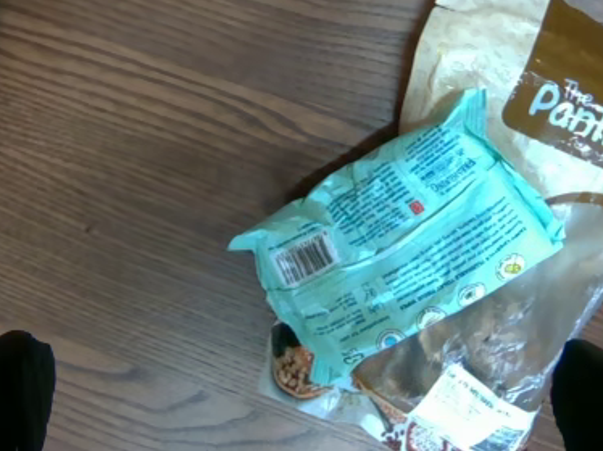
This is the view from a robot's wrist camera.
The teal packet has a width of 7.3 centimeters.
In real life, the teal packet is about 11.5 centimeters long.
